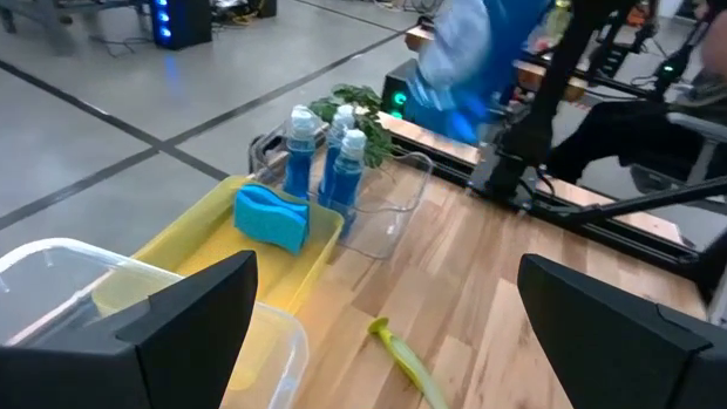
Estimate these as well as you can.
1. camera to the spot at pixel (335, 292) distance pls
20 in
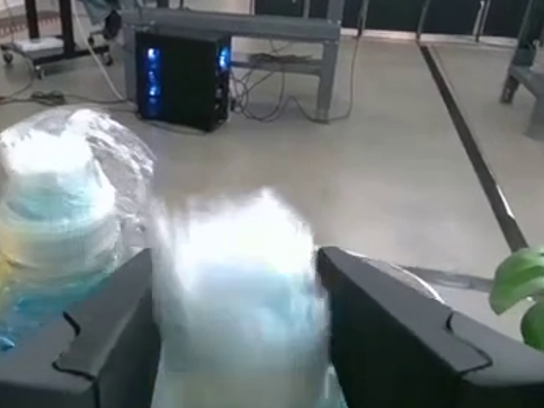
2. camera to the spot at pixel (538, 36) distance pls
125 in
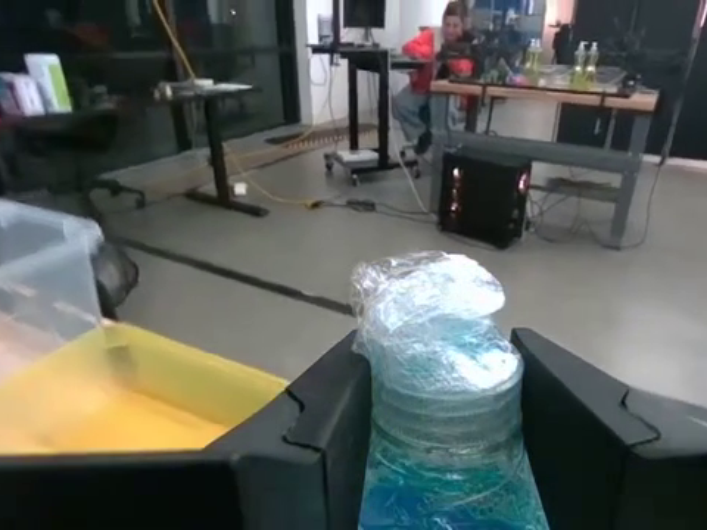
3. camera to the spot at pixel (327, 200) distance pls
130 in
